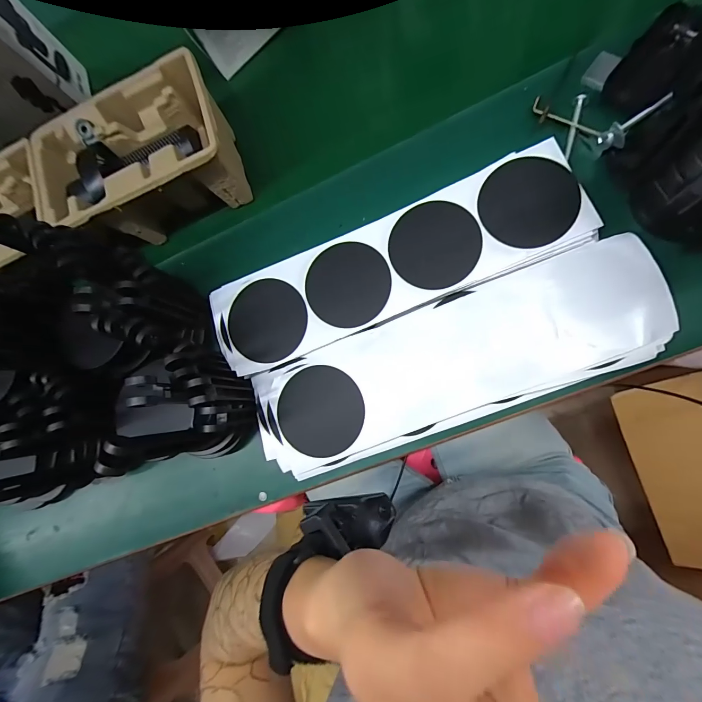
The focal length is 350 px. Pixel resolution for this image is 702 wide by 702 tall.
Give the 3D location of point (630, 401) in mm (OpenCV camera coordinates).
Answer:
(529, 97, 660)

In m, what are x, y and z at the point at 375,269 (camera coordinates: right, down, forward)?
(0.026, -0.088, 0.381)

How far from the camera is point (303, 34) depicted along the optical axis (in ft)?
1.81

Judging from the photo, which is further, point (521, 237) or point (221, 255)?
point (221, 255)

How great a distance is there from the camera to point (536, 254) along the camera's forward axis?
352mm

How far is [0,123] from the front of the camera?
493 millimetres

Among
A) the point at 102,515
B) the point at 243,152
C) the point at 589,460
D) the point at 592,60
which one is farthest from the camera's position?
the point at 589,460

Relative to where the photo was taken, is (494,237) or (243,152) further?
(243,152)

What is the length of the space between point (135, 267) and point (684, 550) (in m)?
0.98

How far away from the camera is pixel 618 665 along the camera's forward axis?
0.17 metres

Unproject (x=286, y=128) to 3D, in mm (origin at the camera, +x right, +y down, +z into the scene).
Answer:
(-107, -370, 588)

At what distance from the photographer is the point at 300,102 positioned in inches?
23.23

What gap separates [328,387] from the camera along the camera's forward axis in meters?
0.38

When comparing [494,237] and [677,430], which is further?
[677,430]

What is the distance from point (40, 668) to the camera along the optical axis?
1.995 ft

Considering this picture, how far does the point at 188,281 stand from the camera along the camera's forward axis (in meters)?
0.48

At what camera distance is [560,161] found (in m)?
0.35

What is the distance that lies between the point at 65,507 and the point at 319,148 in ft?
2.23

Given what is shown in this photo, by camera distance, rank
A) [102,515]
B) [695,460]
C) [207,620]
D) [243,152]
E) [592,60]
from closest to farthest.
[207,620], [592,60], [102,515], [243,152], [695,460]

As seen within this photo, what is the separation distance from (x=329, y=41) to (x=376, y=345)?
534 mm

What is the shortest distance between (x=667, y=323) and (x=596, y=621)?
270 mm

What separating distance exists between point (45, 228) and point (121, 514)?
388mm

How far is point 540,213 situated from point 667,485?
0.62 m
